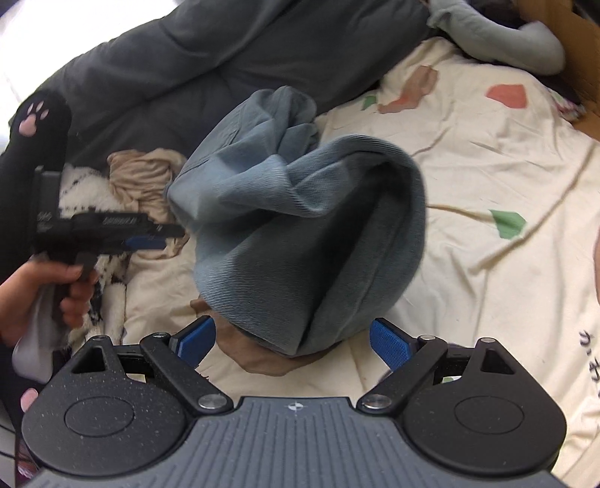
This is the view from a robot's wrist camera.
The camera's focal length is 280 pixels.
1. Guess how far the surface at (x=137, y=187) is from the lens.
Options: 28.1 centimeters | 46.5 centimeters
46.5 centimeters
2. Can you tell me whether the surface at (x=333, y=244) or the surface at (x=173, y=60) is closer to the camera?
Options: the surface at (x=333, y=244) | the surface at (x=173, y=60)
the surface at (x=333, y=244)
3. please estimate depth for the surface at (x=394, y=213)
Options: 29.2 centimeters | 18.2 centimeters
18.2 centimeters
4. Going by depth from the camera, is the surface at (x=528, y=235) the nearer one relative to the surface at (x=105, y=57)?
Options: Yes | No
Yes
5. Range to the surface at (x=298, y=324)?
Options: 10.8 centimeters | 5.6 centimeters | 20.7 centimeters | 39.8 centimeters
20.7 centimeters
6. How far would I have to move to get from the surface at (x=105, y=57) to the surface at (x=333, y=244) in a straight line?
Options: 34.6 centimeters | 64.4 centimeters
64.4 centimeters
